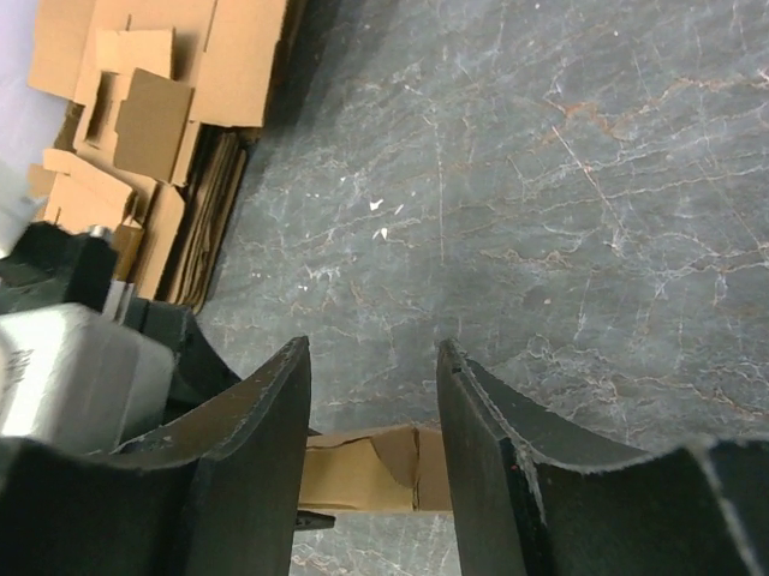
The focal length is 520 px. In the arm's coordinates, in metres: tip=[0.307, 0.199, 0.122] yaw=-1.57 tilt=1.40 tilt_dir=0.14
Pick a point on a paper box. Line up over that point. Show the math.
Paper box: pixel (375, 471)
Where the gripper would land: (534, 417)
Gap right in the image ~ -0.018 m
Gap up in the image ~ -0.030 m
Image right, in the arm's axes = (cos(yaw), sin(yaw)) = (cos(-1.57), sin(-1.57)) = (0.001, -1.000)
Image up, in the arm's axes = (-sin(yaw), cos(yaw)) = (1.000, 0.001)
Move = gap right * image right + gap up * image up = -0.018 * (0.001, -1.000) + (-0.030) * (1.000, 0.001) = (-0.030, 0.018) m
Goal = tip + move = (0.307, 0.199) + (-0.030, 0.018) = (0.277, 0.217) m
Length of the move = sqrt((-0.030)**2 + 0.018**2) = 0.035 m
Lined up already (within 0.02 m)? 0.035 >= 0.02, so no
